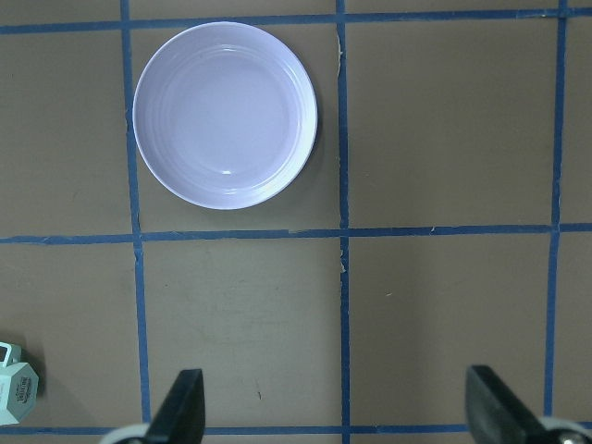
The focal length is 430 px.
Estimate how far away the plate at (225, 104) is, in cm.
46.2
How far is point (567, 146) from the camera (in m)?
0.485
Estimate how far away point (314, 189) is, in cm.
49.7
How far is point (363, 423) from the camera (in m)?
0.520
